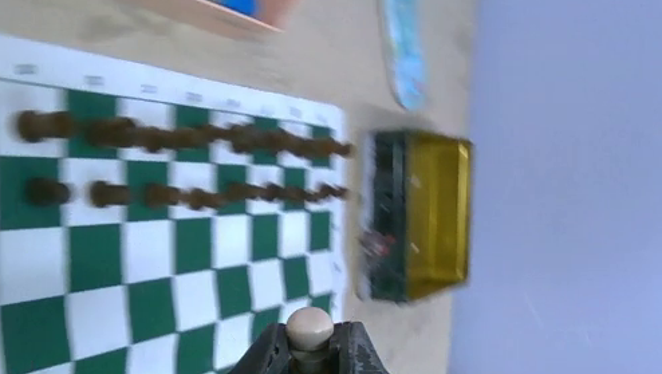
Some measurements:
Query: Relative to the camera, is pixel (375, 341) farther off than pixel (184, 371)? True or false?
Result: True.
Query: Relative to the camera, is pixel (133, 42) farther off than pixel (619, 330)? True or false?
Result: False.
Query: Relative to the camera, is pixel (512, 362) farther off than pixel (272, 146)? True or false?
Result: True.
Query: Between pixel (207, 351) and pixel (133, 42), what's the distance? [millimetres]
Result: 207 millimeters.
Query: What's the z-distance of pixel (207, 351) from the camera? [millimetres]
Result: 397 millimeters.
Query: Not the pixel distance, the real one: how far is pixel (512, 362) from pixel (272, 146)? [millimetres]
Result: 524 millimeters.
